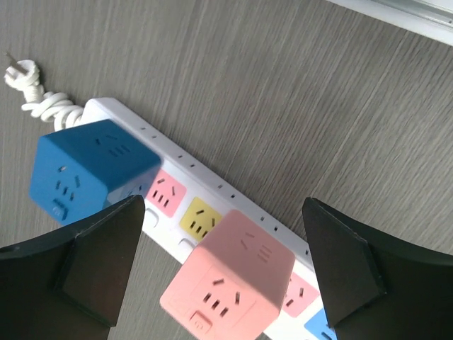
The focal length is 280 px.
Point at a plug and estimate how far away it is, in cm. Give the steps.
Location: (225, 294)
Edges: (191, 252), (275, 319)
Apparent size = sqrt((275 - 191)**2 + (319 - 252)**2) = 107 px
True size ~ 5.8 cm
Depth = focal length * true size / apparent size = 280 * 5.8 / 107 = 15.2 cm
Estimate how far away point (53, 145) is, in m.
0.170
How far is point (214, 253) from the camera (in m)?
0.155
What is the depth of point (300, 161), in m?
0.215
